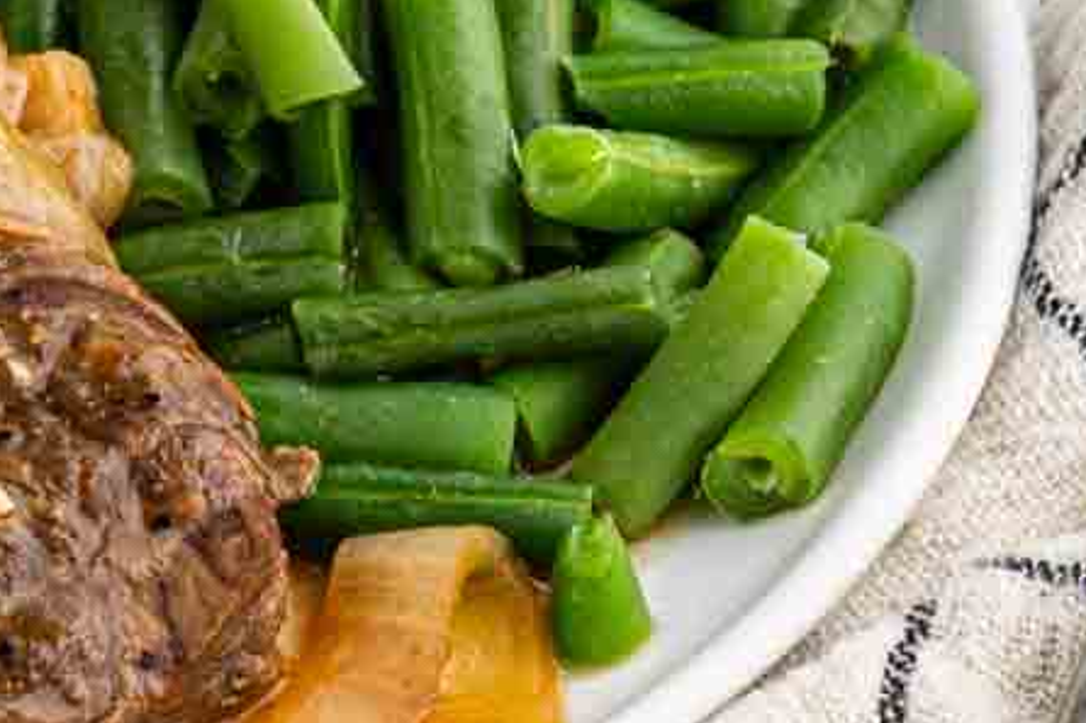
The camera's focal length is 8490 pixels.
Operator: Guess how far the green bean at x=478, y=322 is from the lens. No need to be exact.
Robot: 85 centimeters
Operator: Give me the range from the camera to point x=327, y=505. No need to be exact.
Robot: 83 centimeters
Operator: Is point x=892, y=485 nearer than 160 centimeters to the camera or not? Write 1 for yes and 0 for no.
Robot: 1
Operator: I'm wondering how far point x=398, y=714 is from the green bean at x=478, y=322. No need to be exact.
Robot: 5 centimeters
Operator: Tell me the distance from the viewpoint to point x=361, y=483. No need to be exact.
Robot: 83 centimeters
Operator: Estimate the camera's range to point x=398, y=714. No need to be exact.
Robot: 81 centimeters
